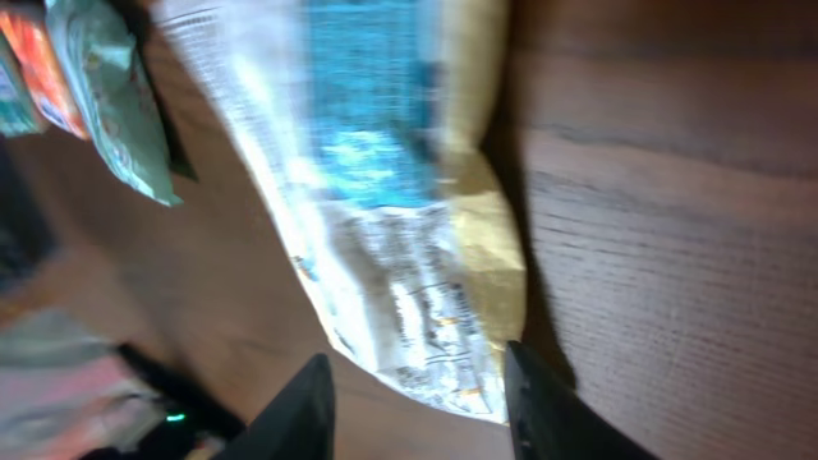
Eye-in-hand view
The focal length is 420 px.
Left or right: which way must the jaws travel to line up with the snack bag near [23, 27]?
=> left
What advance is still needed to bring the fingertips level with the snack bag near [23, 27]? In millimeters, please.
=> 195
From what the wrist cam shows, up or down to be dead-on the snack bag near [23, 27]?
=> up
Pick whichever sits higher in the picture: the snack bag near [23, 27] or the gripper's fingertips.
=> the snack bag near [23, 27]
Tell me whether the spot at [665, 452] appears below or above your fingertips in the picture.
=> below
